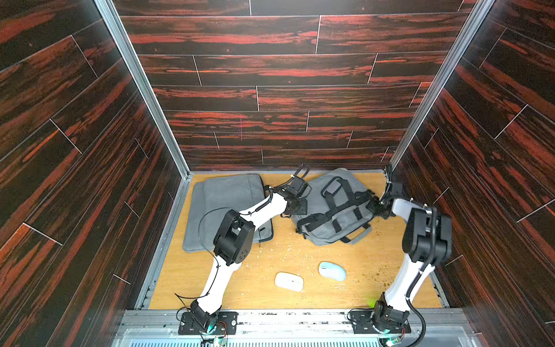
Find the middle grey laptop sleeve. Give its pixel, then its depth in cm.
(231, 191), 104.3 cm
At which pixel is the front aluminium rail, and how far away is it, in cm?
(258, 328), 74.5 cm
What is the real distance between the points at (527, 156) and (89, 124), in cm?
122.0
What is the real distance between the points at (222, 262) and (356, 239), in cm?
62.0
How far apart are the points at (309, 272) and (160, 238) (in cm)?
70.8
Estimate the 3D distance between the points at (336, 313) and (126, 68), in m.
1.203
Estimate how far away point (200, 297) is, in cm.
64.3
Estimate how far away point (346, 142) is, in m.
1.091
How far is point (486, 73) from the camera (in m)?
0.672
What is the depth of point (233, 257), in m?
0.568
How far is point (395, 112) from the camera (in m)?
0.977
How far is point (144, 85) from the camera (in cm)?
84.5
